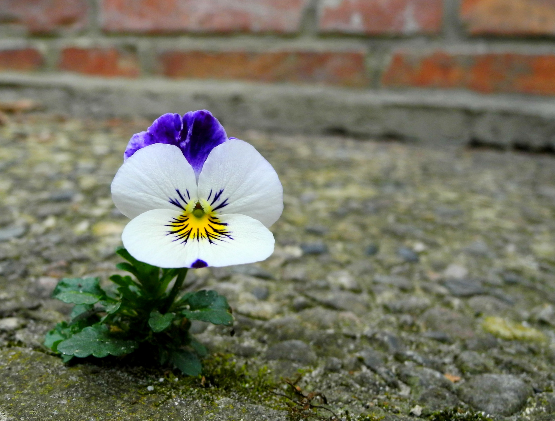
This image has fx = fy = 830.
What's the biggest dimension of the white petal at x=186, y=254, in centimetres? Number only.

3.0

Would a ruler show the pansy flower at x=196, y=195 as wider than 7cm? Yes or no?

No.

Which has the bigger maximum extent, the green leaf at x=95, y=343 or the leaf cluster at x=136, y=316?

leaf cluster

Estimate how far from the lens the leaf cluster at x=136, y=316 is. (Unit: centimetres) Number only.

18.3

